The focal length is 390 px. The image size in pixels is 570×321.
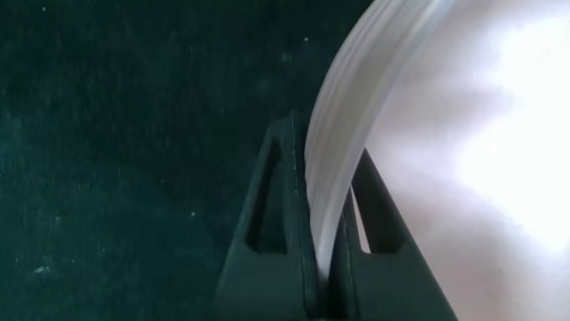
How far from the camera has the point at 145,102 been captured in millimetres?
130

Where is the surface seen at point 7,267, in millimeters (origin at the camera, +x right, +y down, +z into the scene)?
(-100, 38, 138)

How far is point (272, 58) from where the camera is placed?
0.135m

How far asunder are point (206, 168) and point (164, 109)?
26 millimetres

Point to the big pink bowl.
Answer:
(497, 144)

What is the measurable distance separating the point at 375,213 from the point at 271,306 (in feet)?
0.147

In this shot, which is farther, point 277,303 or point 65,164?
point 65,164

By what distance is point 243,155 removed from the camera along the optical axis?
143mm

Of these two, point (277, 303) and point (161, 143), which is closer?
point (277, 303)

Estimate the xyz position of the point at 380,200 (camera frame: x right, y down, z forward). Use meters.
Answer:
(0.029, 0.012, 0.121)

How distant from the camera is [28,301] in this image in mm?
144

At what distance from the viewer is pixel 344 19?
5.37 inches

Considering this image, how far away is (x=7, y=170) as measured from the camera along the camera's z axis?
0.127 metres

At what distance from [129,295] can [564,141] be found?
21.5cm

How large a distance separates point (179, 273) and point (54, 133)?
0.069 m

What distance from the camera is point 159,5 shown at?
12.2 centimetres

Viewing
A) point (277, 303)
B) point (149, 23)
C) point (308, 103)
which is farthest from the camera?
point (308, 103)

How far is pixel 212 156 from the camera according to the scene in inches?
5.56
